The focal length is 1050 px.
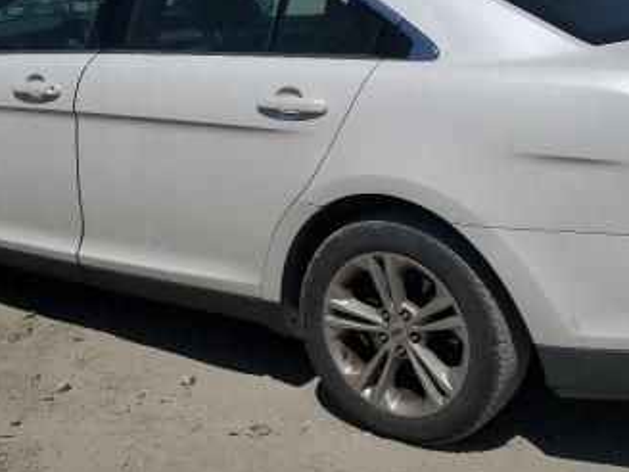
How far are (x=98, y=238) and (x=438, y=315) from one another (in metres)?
1.39

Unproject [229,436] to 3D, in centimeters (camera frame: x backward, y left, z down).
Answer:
(-344, 27, 64)

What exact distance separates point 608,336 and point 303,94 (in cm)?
114

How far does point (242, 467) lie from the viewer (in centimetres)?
325

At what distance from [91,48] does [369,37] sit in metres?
1.18

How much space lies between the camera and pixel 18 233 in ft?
13.4

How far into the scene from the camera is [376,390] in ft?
10.8

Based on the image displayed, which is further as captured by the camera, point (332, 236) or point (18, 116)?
point (18, 116)

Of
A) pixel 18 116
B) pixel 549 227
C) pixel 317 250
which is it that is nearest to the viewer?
pixel 549 227

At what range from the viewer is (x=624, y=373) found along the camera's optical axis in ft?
9.20

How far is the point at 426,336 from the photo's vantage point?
3.11 metres

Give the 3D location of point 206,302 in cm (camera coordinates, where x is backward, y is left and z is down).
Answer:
(-360, 37, 22)

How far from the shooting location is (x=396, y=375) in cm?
327

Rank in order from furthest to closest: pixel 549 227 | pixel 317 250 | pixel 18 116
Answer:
1. pixel 18 116
2. pixel 317 250
3. pixel 549 227

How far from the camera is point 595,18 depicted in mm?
3127

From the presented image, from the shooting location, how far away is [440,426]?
315 cm

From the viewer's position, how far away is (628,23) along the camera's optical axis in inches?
125

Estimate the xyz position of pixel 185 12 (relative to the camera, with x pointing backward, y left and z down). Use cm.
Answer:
(-364, 45, -78)

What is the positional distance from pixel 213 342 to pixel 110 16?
131cm

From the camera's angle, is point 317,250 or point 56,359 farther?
point 56,359

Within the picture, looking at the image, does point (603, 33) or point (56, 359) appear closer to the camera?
point (603, 33)

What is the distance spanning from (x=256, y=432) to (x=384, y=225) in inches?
34.4

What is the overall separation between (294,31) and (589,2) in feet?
3.09
